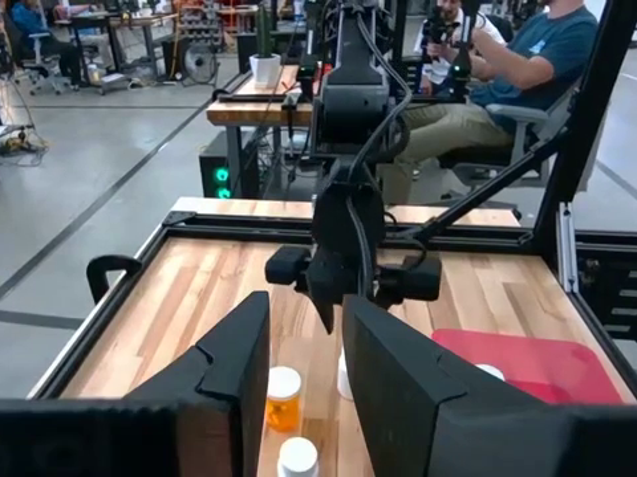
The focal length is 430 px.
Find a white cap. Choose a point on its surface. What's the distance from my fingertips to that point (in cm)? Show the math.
Where the fingertips would meet: pixel (312, 317), depth ≈ 11.0 cm
White cap: pixel (297, 455), depth ≈ 40.7 cm
Forward = object depth − fingertip depth = 40.7 − 11.0 = 29.7 cm
Right of the fingertips ≈ 1.4 cm
Down from the fingertips ≈ 18.3 cm
Distance = √(forward² + right² + down²) = √(29.7² + 1.4² + 18.3²) = 34.9 cm
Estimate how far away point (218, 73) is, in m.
6.311
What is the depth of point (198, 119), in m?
4.839
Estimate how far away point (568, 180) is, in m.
0.709
